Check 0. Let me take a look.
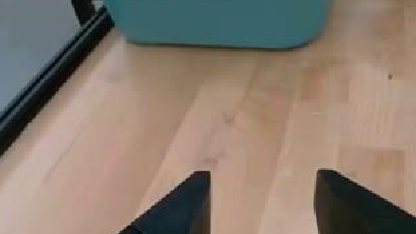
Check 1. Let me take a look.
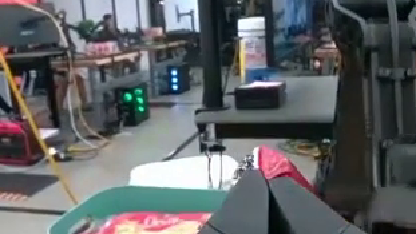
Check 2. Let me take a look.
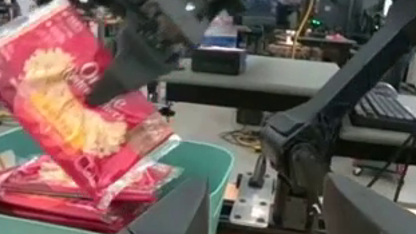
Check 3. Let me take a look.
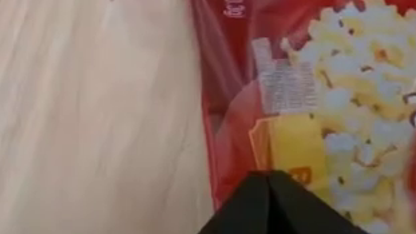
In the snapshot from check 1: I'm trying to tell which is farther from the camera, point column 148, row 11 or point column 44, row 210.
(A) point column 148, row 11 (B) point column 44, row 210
A
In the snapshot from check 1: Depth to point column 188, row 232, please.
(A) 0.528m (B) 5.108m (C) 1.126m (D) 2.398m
A
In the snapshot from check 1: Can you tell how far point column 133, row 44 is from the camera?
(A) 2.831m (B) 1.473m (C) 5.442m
C
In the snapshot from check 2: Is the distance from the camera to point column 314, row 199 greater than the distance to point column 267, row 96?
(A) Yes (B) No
B
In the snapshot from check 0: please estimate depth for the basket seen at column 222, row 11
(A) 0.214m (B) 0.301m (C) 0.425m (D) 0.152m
C
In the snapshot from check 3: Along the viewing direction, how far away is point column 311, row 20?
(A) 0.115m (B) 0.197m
A
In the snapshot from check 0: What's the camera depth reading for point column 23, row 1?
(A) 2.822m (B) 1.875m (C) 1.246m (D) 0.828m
A
